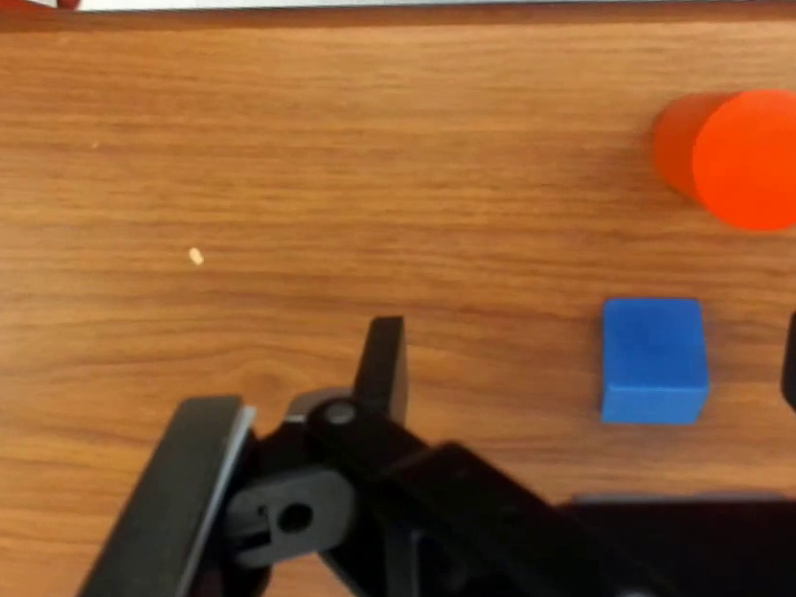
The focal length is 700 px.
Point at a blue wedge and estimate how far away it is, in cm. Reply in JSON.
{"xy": [654, 359], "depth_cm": 20.5}
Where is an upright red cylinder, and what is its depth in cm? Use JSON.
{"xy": [766, 159], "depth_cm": 14.7}
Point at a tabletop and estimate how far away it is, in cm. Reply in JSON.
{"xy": [442, 135], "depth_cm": 21.6}
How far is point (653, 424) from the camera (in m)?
0.22
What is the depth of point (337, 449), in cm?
10.5
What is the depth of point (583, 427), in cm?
22.7
